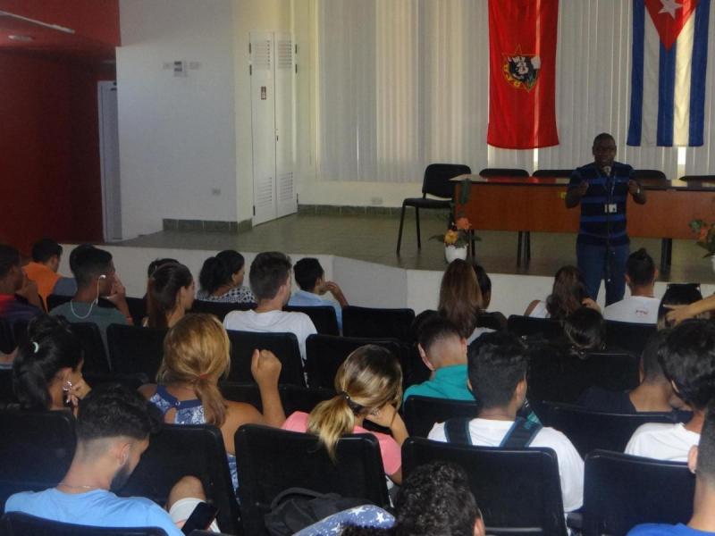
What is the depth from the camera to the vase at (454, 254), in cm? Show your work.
Opposite edges: (444, 253), (467, 253)
Physical size parallel to the image plane ~ 20.1 cm
Apparent size = 467 - 444 = 23 px
Focal length ~ 960 px
Distance from the camera = focal length * physical size / apparent size = 960 * 20.1 / 23 = 839.0 cm
